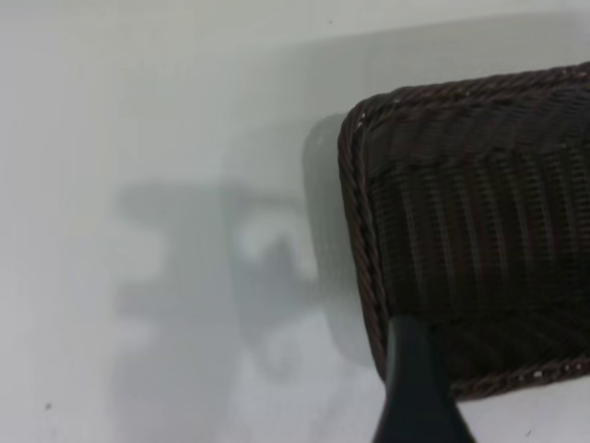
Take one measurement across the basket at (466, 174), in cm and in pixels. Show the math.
True span ≈ 19.4 cm
Edges: (459, 81), (500, 392)
Span in the image = sqrt((500 - 459)^2 + (392 - 81)^2) = 314 px
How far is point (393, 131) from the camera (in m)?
0.370
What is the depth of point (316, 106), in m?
0.453
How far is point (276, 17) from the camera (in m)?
0.450
